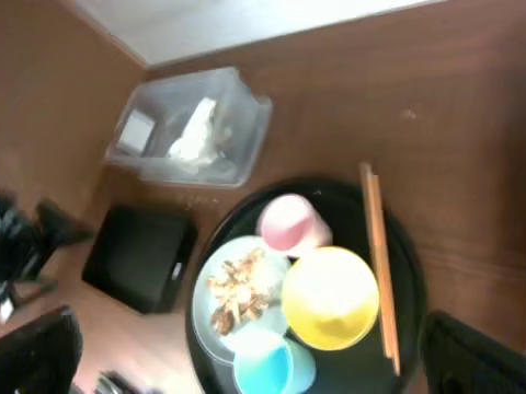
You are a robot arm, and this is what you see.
To centre the shallow black tray at (354, 370) in the next shot, should the wrist yaw left or right? Answer: right
Compared with the spot now at the image centre, does the shallow black tray at (354, 370) slip out of the picture later or earlier when the camera turns left? Answer: earlier
